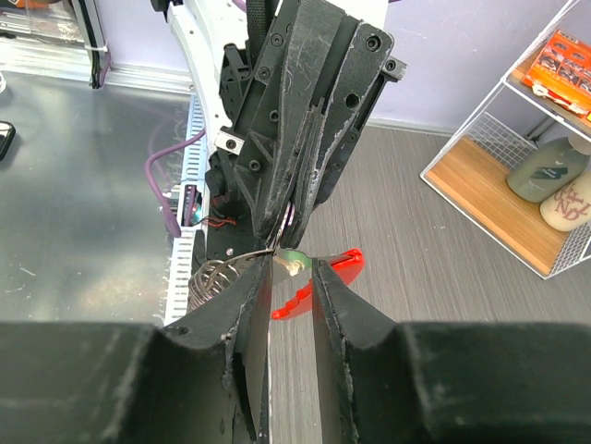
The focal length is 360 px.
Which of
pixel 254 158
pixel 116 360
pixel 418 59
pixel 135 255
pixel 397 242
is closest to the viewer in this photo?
pixel 116 360

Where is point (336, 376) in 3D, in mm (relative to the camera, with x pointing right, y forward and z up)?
(7, 62, -26)

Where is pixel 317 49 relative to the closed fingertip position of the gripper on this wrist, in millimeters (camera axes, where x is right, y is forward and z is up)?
(13, 25, 101)

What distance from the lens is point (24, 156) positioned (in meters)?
0.555

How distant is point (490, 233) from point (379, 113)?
0.365m

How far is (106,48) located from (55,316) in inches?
18.65

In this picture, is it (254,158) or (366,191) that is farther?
(366,191)

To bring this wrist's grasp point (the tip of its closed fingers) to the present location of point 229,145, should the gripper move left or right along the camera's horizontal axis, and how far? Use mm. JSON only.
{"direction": "left", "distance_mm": 38}

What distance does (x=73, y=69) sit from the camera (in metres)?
0.666

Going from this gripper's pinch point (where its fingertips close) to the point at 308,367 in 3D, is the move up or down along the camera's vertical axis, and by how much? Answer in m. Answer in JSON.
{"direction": "down", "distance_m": 0.181}

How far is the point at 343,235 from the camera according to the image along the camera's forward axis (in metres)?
0.615

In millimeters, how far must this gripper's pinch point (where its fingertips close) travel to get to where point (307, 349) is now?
389

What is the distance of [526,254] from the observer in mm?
669

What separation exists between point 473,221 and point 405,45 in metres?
0.365

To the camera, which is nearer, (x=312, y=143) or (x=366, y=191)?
(x=312, y=143)

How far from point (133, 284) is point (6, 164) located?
0.921ft

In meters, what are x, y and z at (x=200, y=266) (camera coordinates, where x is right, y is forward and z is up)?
(-0.139, 0.523, -0.065)

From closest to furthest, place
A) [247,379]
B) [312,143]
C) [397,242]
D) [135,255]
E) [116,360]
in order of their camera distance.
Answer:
[116,360] → [247,379] → [312,143] → [135,255] → [397,242]

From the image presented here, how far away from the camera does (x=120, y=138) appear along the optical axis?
61.2 cm

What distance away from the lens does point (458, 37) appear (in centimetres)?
68.9

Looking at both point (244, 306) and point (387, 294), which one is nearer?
point (244, 306)

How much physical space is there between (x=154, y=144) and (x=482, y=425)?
2.169ft

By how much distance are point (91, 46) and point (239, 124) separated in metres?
0.587

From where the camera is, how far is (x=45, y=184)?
0.539m

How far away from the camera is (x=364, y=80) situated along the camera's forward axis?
0.180 m

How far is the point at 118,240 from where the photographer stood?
1.707 ft

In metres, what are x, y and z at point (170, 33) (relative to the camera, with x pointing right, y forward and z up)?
(-0.225, 0.639, 0.334)
